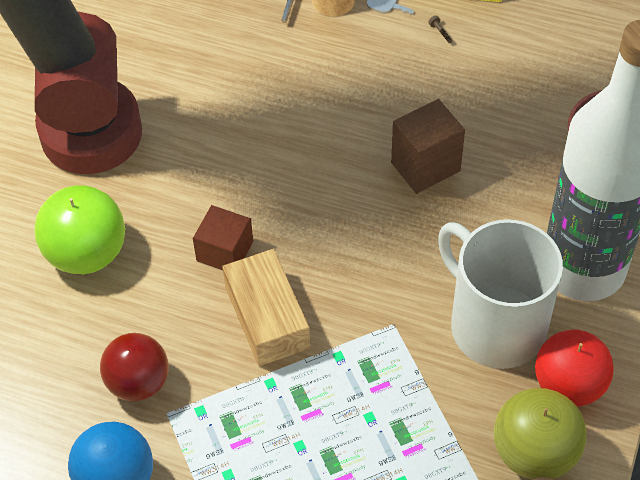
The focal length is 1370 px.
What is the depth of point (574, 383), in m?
1.100
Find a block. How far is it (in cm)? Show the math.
Position in the image: (266, 307)
Edge pixels: (246, 258), (287, 355)
Size in the image = sqrt((287 - 246)**2 + (355 - 258)**2) = 105 px
Physical size ~ 9.1 cm
Distance = focal length * physical size / size in the image = 1370 * 9.1 / 105 = 118.7 cm
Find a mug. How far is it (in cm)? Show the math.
Position in the image: (503, 276)
Edge pixels: (499, 220), (505, 368)
Size in the image = sqrt((505 - 499)**2 + (368 - 220)**2) = 148 px
Physical size ~ 12.9 cm
Distance = focal length * physical size / size in the image = 1370 * 12.9 / 148 = 119.4 cm
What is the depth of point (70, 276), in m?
1.222
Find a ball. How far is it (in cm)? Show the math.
Position in the image: (134, 367)
Edge pixels: (100, 367), (168, 367)
Size in the image = 168 - 100 = 68 px
Physical size ~ 5.5 cm
Distance = focal length * physical size / size in the image = 1370 * 5.5 / 68 = 110.8 cm
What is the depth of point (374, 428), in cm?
113.4
